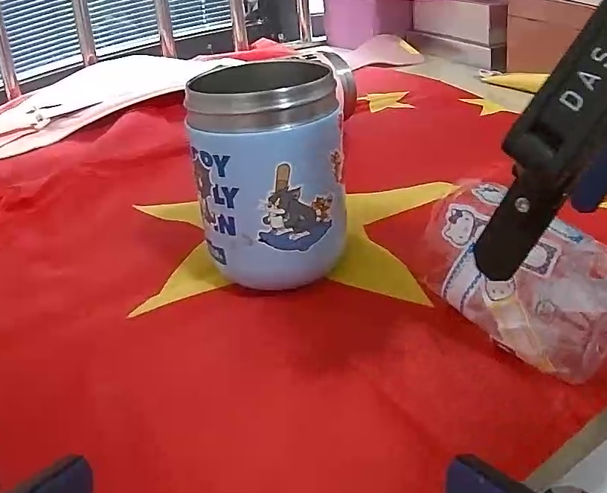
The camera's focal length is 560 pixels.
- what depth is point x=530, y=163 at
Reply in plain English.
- The depth of point x=530, y=163 is 14.6 cm.
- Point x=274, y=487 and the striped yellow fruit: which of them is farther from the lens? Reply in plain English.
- I can't answer that: there isn't a striped yellow fruit in the photo.
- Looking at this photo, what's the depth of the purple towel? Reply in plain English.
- I can't find the purple towel in this picture.
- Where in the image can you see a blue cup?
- x=267, y=177
